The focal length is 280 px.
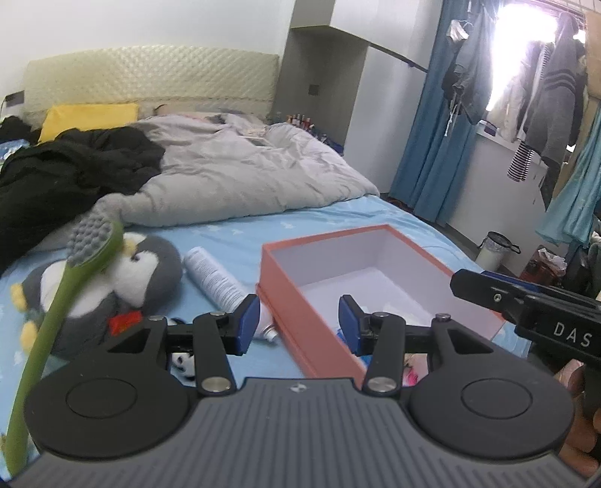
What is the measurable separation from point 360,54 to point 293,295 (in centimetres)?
191.6

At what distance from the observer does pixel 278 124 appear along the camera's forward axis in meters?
1.39

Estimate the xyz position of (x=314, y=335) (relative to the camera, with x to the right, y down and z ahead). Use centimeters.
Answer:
(1.8, 13.0, 35.4)

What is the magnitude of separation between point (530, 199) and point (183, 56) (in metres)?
2.68

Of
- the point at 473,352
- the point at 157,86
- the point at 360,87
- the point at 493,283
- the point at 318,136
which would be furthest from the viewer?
the point at 318,136

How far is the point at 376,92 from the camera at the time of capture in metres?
1.85

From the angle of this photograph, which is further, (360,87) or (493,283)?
(360,87)

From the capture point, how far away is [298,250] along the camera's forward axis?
51.0 centimetres

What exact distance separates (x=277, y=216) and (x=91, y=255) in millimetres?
521

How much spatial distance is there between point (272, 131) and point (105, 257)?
3.744ft

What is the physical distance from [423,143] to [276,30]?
1.54 meters

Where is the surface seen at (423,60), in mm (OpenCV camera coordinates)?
(1030, -1476, 1857)

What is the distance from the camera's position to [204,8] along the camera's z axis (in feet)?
4.39

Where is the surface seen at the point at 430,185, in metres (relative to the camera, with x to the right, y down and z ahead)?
(1.115, -0.437, 2.205)

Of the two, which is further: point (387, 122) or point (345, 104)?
point (387, 122)

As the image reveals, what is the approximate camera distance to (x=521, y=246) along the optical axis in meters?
1.73

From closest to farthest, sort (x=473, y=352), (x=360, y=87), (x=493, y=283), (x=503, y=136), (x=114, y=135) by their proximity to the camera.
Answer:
1. (x=473, y=352)
2. (x=493, y=283)
3. (x=114, y=135)
4. (x=503, y=136)
5. (x=360, y=87)

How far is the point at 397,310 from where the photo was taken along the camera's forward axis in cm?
54.2

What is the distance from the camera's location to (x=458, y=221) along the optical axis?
87.73 inches

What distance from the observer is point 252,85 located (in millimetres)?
1789

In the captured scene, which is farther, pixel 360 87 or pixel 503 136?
pixel 360 87

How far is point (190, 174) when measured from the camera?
28.14 inches

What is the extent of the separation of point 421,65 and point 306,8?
1.06 metres
